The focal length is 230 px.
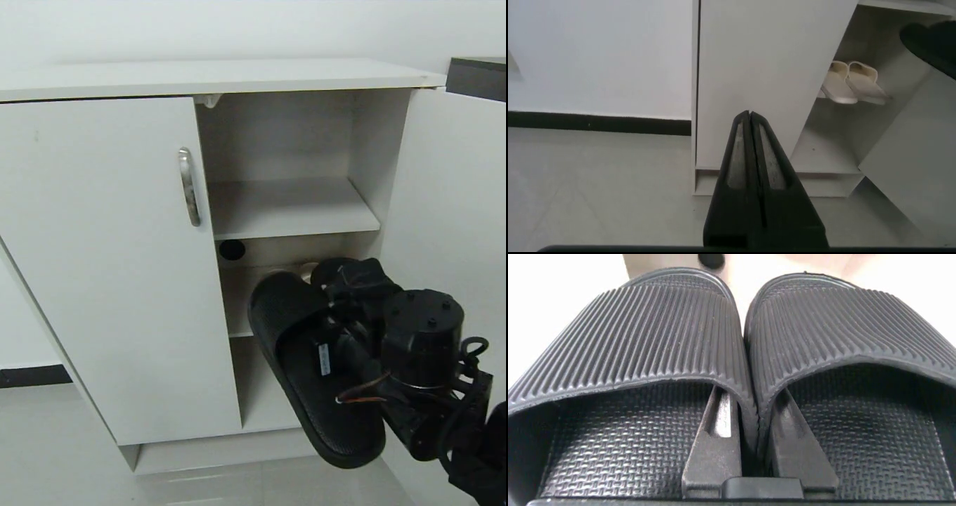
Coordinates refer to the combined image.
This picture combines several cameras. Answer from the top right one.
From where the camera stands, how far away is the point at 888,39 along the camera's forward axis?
57.9 cm

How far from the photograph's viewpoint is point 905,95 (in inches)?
20.66

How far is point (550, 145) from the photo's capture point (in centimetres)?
75.2

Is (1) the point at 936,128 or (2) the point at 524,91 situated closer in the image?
(1) the point at 936,128

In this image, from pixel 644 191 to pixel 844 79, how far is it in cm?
63.2

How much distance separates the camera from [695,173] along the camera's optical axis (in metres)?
0.59

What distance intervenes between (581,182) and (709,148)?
0.44 metres

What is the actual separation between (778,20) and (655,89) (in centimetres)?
49.3

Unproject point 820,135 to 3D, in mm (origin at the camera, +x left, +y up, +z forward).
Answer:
(-289, -24, 737)

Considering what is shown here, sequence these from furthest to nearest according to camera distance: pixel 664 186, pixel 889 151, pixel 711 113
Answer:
pixel 664 186 → pixel 889 151 → pixel 711 113

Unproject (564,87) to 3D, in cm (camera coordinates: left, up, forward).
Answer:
(52.0, 12.8, 71.0)

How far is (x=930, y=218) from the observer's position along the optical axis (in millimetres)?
501

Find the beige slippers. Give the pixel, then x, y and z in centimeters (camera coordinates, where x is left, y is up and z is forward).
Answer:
(854, 80), at (-31.4, 12.1, 57.6)

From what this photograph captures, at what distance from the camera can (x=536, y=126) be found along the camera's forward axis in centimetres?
78.3

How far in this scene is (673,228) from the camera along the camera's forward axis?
60.8 centimetres

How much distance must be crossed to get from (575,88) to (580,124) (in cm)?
13.8

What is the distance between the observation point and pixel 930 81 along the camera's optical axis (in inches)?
18.00
